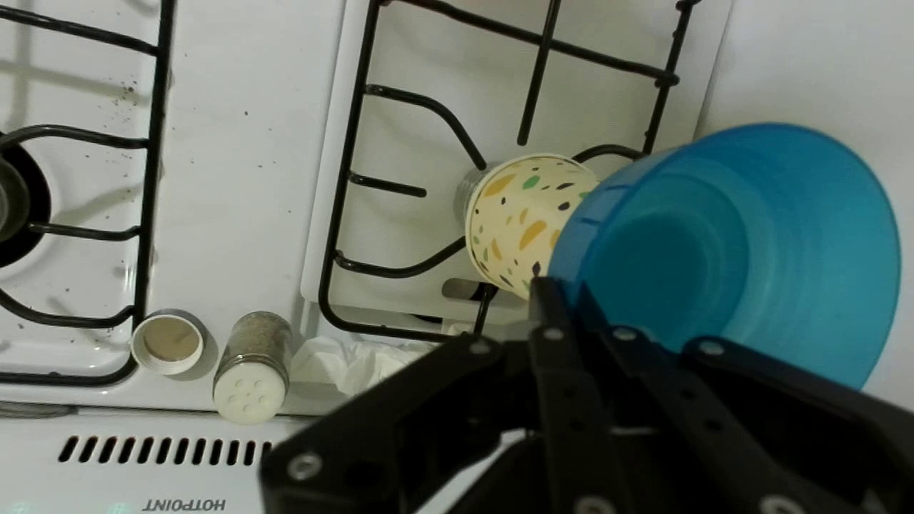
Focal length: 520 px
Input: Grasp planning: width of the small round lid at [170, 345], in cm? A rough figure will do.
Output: That'd be about 4 centimetres.
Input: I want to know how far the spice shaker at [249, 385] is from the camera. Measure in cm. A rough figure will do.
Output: Roughly 30 centimetres.
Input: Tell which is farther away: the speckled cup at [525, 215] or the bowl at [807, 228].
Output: The speckled cup is deeper.
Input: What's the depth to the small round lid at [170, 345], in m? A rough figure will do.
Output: 0.37 metres.
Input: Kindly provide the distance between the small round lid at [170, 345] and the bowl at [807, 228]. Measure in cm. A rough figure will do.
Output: 38 centimetres
